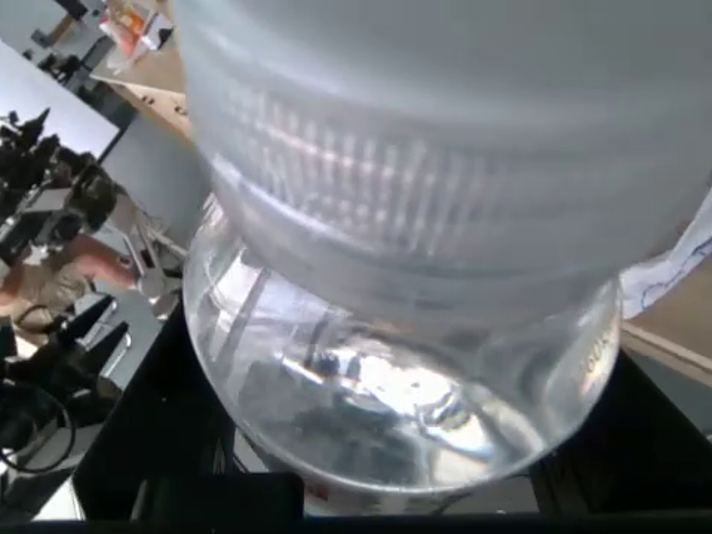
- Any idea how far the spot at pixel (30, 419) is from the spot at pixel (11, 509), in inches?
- 4.9 in
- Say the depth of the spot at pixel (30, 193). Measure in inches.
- 50.5 in
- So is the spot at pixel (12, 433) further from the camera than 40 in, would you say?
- nope
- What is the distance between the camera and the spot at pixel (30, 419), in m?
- 0.555 m
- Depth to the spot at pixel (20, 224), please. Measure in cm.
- 128.0 cm
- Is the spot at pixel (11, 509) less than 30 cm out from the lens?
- nope
